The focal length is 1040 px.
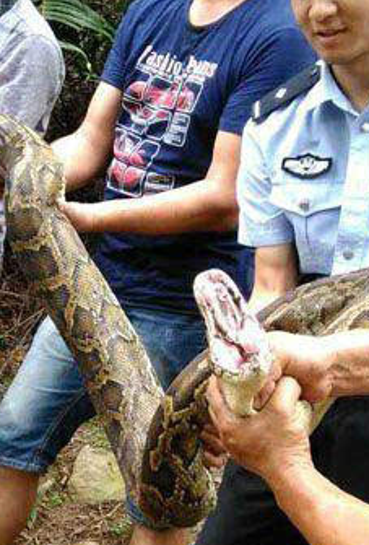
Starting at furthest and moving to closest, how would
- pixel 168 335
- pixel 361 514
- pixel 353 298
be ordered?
pixel 168 335 → pixel 353 298 → pixel 361 514

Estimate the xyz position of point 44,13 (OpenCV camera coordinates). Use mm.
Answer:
(-847, -1566, 6282)

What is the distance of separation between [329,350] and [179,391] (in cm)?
68

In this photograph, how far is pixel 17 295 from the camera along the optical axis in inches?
257

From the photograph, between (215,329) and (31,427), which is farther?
(31,427)

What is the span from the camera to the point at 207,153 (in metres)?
3.77

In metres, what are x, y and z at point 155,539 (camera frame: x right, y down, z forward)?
(-0.10, 0.90, 3.53)

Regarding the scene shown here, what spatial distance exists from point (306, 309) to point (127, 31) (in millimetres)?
1657

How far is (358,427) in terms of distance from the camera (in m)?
2.83

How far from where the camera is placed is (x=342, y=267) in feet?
9.71

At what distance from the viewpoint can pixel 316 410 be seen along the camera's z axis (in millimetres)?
2472

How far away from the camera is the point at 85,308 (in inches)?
144

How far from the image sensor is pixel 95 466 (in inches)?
222

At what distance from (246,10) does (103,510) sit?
2.81m

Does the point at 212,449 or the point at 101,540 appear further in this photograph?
the point at 101,540

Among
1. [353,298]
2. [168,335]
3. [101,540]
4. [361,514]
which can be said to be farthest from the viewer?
[101,540]

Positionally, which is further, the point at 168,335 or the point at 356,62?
the point at 168,335

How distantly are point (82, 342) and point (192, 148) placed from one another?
803 mm

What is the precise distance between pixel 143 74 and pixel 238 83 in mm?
416

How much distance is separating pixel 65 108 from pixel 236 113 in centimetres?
326

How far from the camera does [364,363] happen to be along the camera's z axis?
2243mm

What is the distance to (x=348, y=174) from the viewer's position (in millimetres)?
2930

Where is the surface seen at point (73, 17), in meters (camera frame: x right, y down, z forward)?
(-0.67, -1.54, 6.27)
